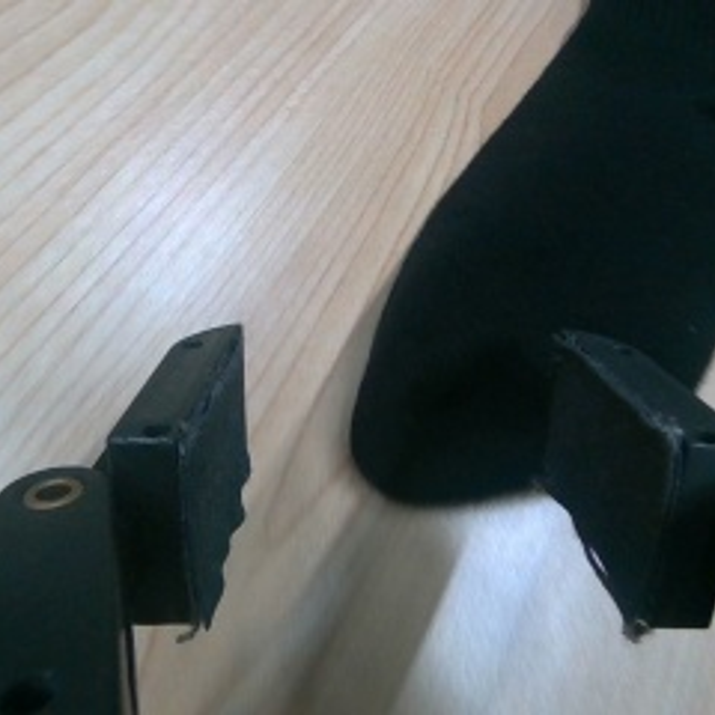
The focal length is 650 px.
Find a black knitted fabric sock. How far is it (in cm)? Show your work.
Pixel: (609, 218)
Opposite edges: (474, 161), (714, 342)
Size in pixels = √((714 − 474)² + (342 − 161)²) = 301 px
True size ≈ 7.4 cm
Depth = focal length × true size / size in pixels = 650 × 7.4 / 301 = 16.0 cm
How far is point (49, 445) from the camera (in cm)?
11.9
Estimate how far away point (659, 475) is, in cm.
7.3
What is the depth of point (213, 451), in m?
0.082
